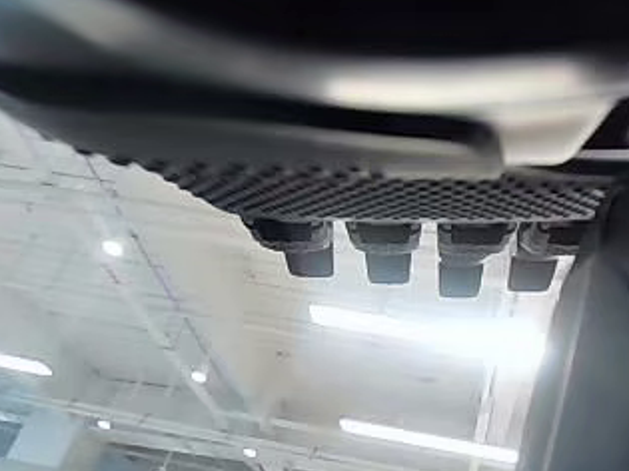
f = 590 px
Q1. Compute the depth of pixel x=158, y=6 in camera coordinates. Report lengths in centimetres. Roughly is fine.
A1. I'd say 5 cm.

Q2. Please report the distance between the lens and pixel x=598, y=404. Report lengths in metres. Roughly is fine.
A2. I'd estimate 0.05 m.

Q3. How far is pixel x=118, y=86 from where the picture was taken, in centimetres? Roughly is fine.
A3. I'd say 5 cm.

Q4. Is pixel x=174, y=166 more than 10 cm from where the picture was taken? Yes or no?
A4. No

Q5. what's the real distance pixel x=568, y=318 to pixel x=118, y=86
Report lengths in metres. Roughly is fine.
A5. Straight line: 0.05 m.

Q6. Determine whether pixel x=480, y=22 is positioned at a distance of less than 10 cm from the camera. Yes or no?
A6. Yes

